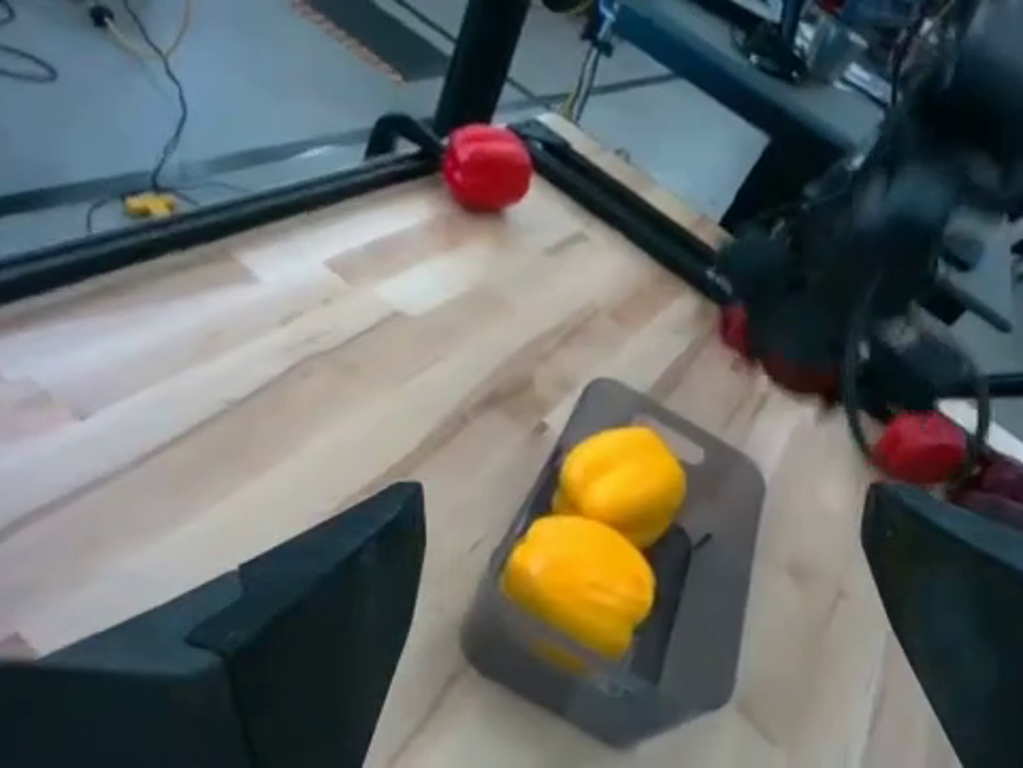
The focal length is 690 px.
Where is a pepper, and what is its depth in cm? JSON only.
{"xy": [625, 481], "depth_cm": 42.4}
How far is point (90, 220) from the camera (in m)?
1.58
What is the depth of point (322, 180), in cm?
61.0
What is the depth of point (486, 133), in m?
0.68
